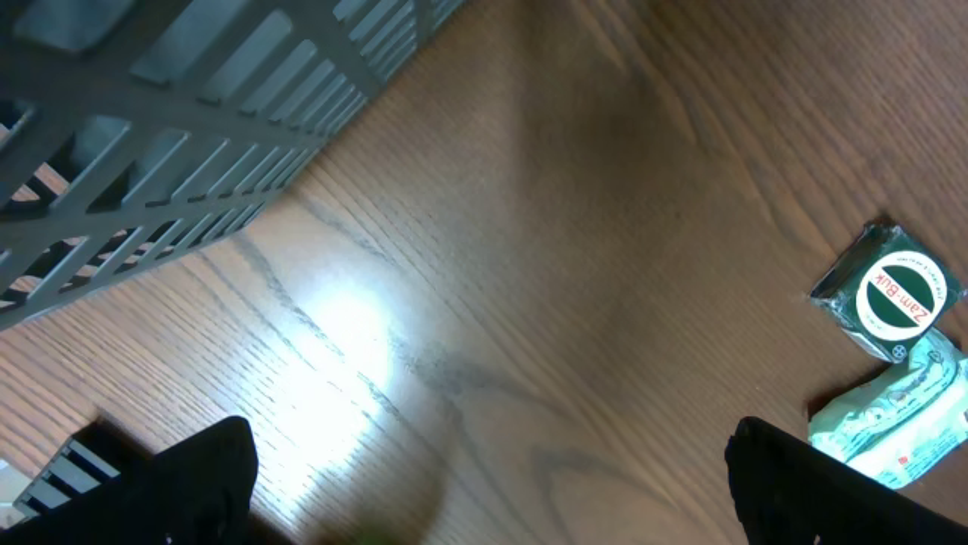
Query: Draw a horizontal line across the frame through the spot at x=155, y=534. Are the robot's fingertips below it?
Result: No.
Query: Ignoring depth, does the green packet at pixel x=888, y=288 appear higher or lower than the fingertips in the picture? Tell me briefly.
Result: The green packet at pixel x=888, y=288 is higher in the picture.
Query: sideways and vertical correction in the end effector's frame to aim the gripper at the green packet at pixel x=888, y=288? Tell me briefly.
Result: It's 9.7 inches to the right and 2.6 inches down.
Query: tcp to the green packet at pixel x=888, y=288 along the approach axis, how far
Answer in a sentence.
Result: To be level with the green packet at pixel x=888, y=288, the gripper must still advance 7.6 inches.
